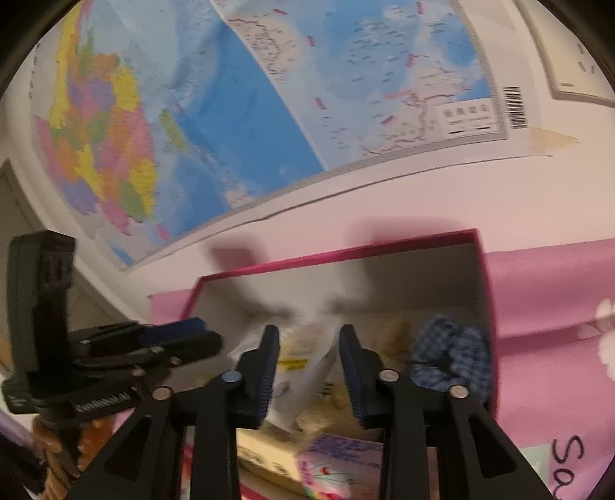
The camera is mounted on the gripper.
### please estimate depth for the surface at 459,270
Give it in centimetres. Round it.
The depth is 14 cm.

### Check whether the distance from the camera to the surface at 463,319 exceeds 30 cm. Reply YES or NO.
NO.

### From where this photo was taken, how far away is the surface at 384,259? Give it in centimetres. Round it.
Close to 16 cm.

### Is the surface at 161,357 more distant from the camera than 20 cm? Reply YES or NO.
NO.

